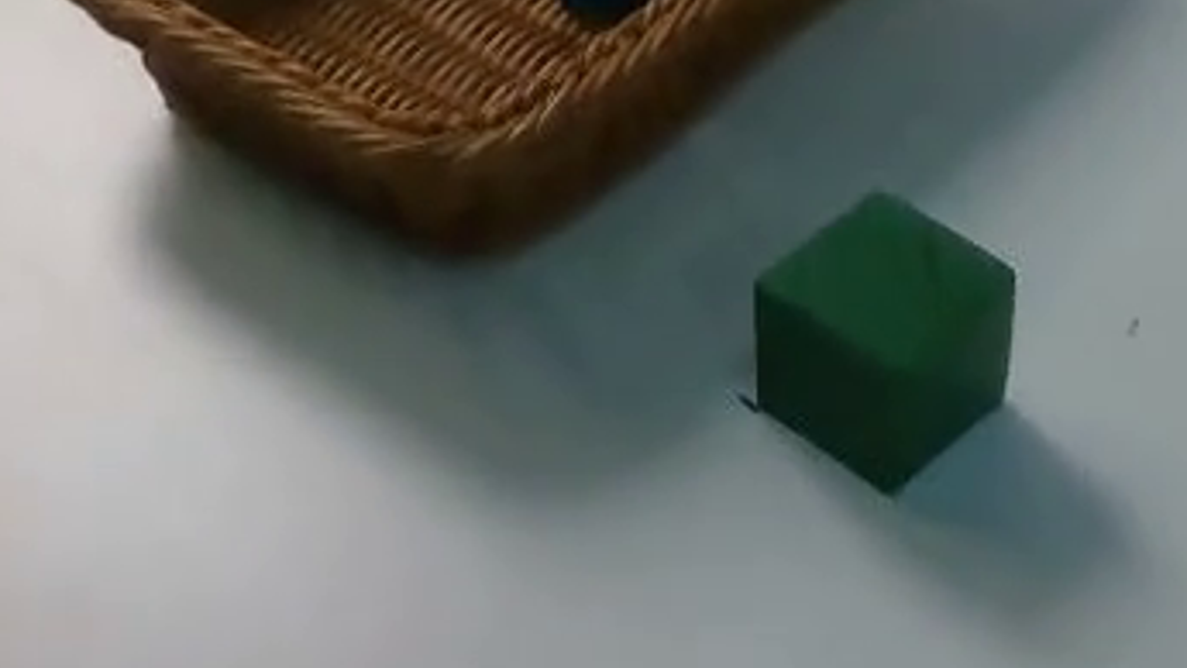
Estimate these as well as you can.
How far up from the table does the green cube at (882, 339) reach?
52 mm.
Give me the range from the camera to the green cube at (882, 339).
528 mm.
